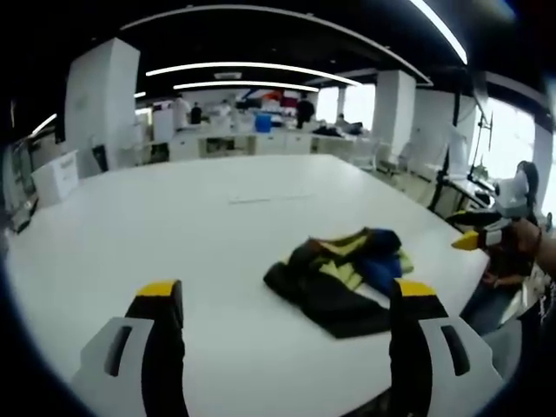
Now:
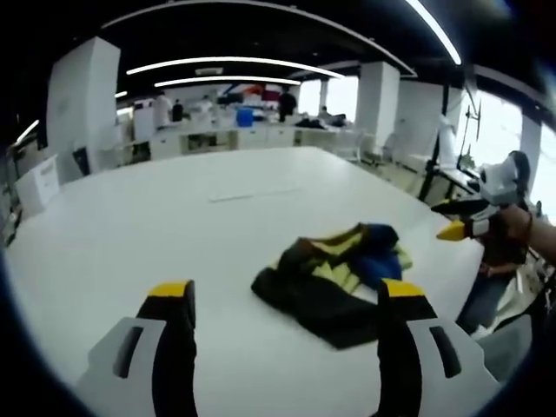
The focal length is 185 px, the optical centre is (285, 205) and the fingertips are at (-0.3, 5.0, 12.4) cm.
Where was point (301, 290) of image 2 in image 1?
[308, 285]
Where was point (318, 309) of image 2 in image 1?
[322, 302]
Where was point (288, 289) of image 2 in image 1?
[299, 283]
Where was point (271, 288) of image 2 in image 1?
[285, 282]
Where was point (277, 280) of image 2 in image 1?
[289, 274]
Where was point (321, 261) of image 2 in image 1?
[328, 260]
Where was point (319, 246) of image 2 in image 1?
[327, 246]
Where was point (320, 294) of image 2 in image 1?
[325, 289]
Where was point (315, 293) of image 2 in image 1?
[321, 288]
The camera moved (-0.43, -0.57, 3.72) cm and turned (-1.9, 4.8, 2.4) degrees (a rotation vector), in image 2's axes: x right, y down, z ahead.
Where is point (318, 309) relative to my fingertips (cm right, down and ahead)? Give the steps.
In image 1: (322, 302)
Lens distortion: too large to triangulate
Depth by eye ≈ 21.7 cm
Right of the camera ≈ 4.5 cm
Down from the camera ≈ 14.0 cm
From the fingertips = (right, down, depth) - fingertips = (4.5, 14.0, 21.7) - (-0.3, 5.0, 12.4) = (4.8, 9.0, 9.3) cm
Between the fingers? no
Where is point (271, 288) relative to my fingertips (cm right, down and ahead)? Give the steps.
In image 1: (285, 282)
Lens distortion: too large to triangulate
Depth by eye ≈ 24.2 cm
Right of the camera ≈ -1.9 cm
Down from the camera ≈ 11.8 cm
From the fingertips = (right, down, depth) - fingertips = (-1.9, 11.8, 24.2) - (-0.3, 5.0, 12.4) = (-1.6, 6.8, 11.8) cm
Between the fingers? no
